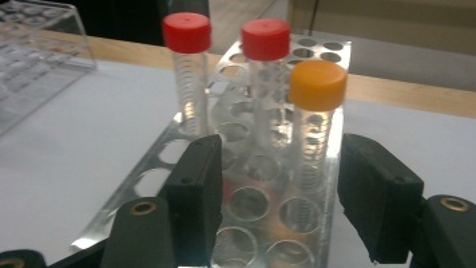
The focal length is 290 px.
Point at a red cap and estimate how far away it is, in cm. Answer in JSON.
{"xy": [186, 27], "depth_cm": 12.4}
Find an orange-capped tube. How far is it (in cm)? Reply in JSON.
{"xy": [318, 77], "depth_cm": 10.3}
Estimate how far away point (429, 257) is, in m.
0.071
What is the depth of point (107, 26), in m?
1.269
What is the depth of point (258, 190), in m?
0.139
